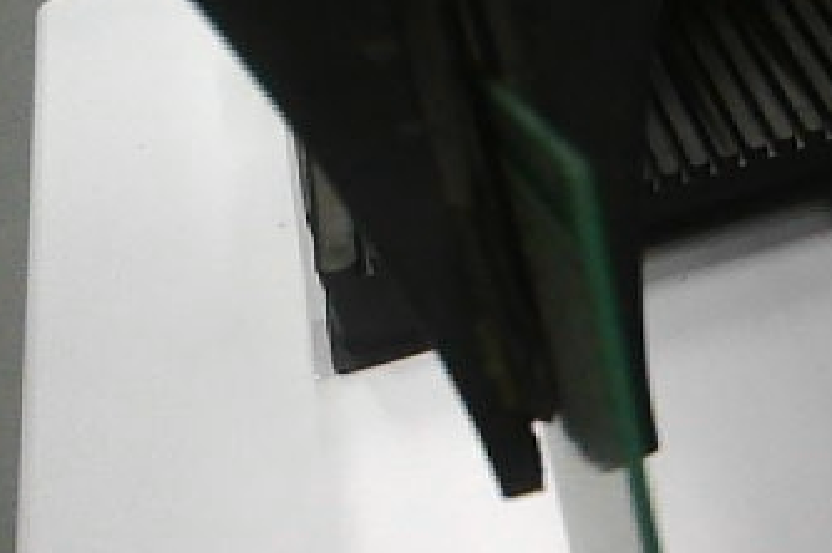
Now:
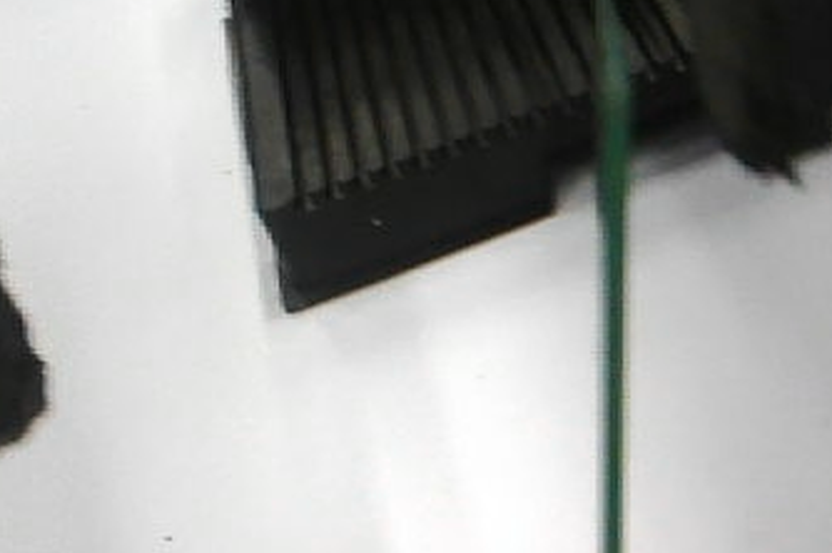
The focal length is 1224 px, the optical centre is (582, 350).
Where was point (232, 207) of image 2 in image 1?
[287, 262]
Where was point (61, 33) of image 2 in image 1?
[120, 70]
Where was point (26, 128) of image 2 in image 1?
[81, 163]
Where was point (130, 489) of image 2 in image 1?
[173, 541]
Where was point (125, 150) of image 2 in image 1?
[181, 194]
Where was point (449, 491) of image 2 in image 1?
out of view
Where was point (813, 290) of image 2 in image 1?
out of view
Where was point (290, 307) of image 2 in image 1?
[340, 367]
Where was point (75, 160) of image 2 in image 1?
[130, 200]
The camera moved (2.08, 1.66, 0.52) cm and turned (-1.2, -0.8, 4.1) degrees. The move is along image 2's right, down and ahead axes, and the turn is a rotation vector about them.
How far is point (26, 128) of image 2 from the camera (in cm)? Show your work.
In image 1: (81, 163)
Lens distortion: small
Without the rotation = (81, 163) rotated by (1.2, 0.8, -4.1) degrees = (86, 173)
Disparity in x = 86 − 26 = 60 px
Pixels from centre = 86 − 582 = -496 px
Depth = (focal length × move right − pixels from centre × move ahead) ÷ disparity = (1224 × 2.08 − (-496) × 0.52) ÷ 60 = (2545.92 − (-257.92)) ÷ 60 = 2803.84 ÷ 60 = 46.7 cm
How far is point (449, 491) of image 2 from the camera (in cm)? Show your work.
In image 1: out of view, so can't triangulate
Estimated depth ≈ 34.5 cm
